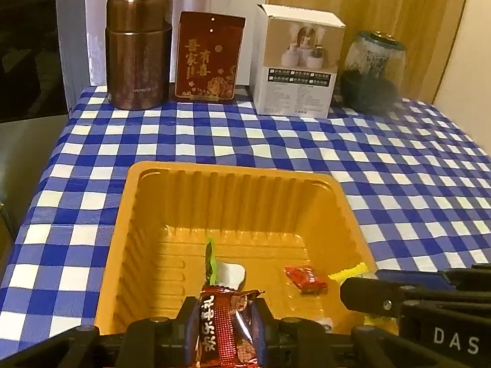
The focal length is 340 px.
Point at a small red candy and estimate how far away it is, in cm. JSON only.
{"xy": [306, 277], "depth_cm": 30.5}
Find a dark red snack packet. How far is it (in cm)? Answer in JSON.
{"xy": [224, 330], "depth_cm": 13.5}
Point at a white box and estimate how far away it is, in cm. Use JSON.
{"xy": [297, 62], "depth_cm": 50.8}
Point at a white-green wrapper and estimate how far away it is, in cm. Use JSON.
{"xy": [229, 274], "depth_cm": 31.3}
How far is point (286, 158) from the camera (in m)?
0.480
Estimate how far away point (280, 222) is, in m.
0.362
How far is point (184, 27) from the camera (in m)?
0.478
